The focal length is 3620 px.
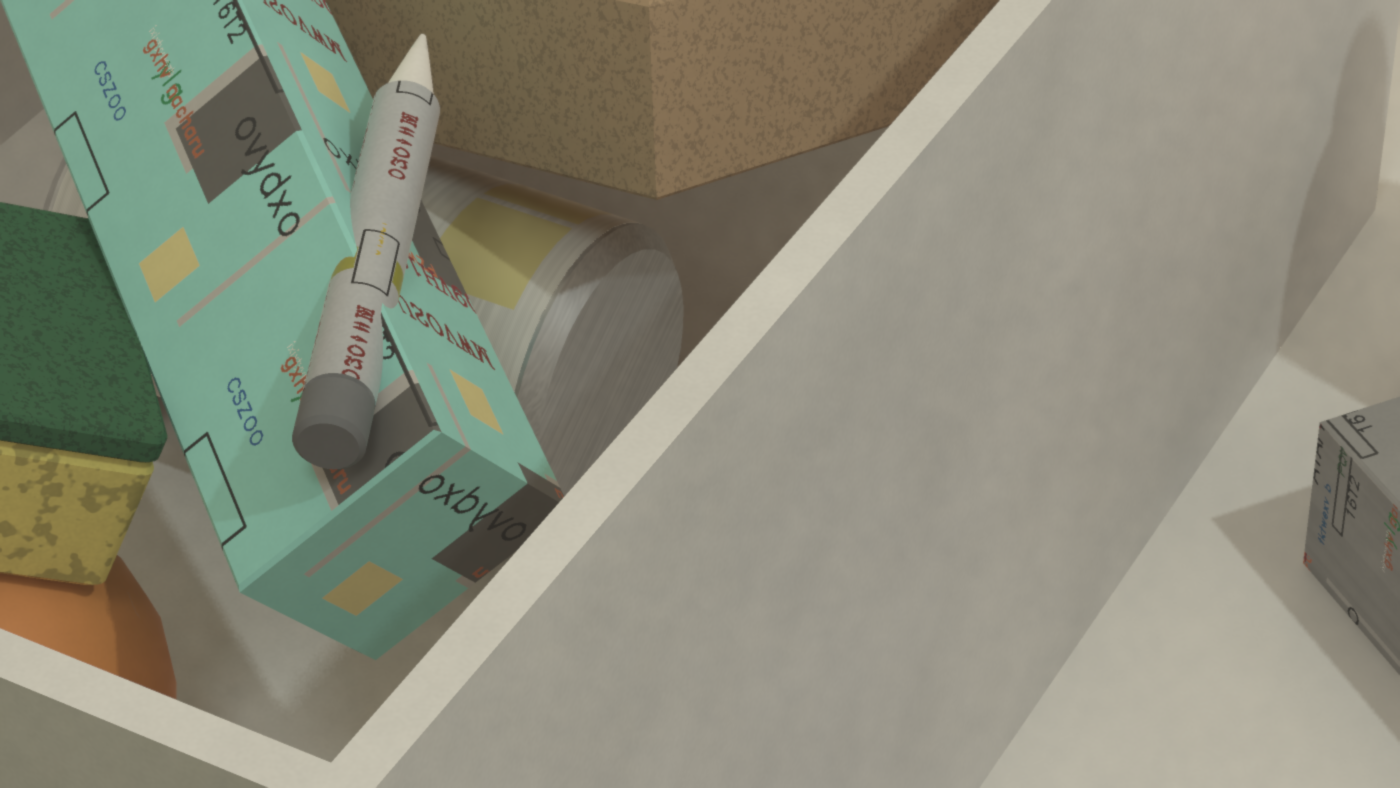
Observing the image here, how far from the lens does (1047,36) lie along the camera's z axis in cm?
59.5

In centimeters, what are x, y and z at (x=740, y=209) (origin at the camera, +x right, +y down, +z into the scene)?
(0.9, -4.2, 82.7)

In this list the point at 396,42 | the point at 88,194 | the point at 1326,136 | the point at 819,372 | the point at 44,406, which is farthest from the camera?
the point at 1326,136

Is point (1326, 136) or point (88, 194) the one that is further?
point (1326, 136)

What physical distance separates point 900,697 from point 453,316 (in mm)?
103

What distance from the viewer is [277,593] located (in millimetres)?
604

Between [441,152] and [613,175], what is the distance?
17.8cm

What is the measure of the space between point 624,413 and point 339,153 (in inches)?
4.64

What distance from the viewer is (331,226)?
617 millimetres

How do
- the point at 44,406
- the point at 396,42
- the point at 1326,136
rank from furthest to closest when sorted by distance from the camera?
the point at 1326,136 > the point at 396,42 > the point at 44,406

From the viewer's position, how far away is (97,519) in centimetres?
61.9

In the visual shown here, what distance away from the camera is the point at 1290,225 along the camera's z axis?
0.77 metres

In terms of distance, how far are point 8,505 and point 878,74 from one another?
0.20m

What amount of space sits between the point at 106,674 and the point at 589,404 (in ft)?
0.83

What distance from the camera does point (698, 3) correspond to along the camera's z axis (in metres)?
0.67

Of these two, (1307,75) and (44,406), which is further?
(1307,75)

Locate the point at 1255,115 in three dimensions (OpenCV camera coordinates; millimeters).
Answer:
(110, -55, 718)

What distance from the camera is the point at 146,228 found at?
64.1 cm

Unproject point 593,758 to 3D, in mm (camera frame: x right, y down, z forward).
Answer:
(-15, 52, 517)

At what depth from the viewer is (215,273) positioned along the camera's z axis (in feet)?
2.06

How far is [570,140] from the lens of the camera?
0.68 m

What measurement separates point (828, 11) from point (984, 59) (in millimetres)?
116

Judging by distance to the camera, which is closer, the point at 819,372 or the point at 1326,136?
the point at 819,372
